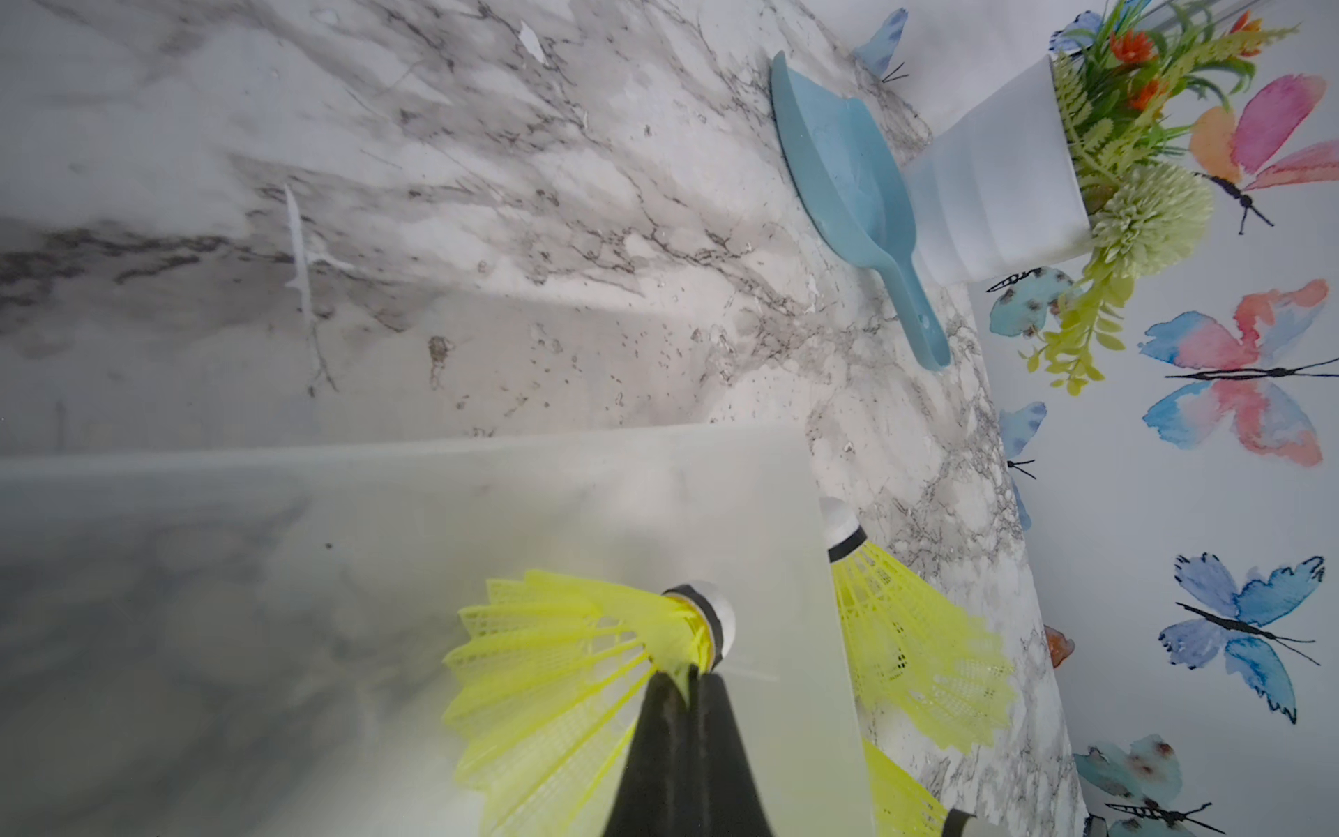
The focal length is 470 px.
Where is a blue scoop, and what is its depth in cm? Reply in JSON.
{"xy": [862, 167], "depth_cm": 34.2}
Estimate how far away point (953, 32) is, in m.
0.393
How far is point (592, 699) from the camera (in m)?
0.122
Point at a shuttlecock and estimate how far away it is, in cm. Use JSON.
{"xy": [927, 660], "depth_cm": 21.0}
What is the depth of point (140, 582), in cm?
8.4
